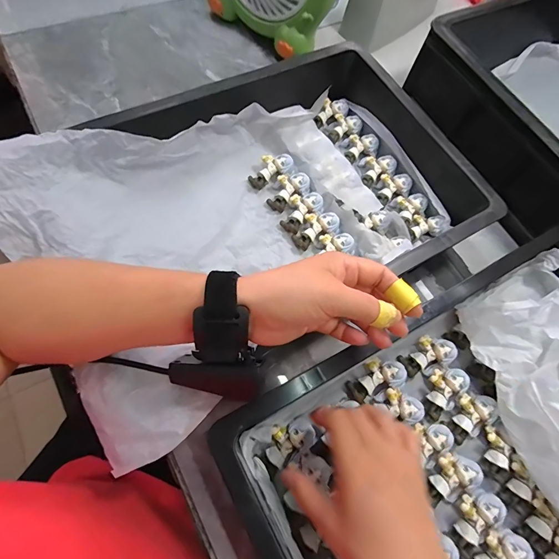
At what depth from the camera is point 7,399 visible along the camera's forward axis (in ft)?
3.35

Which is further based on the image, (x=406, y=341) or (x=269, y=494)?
(x=406, y=341)

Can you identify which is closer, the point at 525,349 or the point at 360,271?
the point at 360,271

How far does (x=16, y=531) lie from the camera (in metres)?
0.20

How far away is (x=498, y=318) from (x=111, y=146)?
0.45 meters

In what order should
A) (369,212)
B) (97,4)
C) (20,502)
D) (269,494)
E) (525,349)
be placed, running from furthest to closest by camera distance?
1. (97,4)
2. (369,212)
3. (525,349)
4. (269,494)
5. (20,502)

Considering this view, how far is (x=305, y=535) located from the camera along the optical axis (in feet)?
1.01

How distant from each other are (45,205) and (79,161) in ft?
0.24

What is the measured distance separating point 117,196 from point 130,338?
202 mm

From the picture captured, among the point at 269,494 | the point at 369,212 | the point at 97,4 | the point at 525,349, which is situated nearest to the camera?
the point at 269,494

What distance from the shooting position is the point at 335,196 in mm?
431

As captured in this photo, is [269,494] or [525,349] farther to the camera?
[525,349]

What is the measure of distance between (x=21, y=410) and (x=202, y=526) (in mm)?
1031

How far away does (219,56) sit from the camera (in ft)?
1.83

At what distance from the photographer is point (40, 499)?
8.90 inches

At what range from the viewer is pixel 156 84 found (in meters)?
0.54

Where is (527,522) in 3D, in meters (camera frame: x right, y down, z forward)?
(0.243, 0.239, 0.333)

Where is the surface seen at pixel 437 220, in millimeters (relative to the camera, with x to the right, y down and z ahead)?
(200, -75, 429)

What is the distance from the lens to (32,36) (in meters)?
0.59

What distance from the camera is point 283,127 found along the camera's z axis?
458mm

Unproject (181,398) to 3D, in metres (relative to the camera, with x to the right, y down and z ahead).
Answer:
(-0.076, 0.093, 0.264)

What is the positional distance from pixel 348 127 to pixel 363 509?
0.45 metres

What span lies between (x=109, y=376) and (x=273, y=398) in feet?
0.43
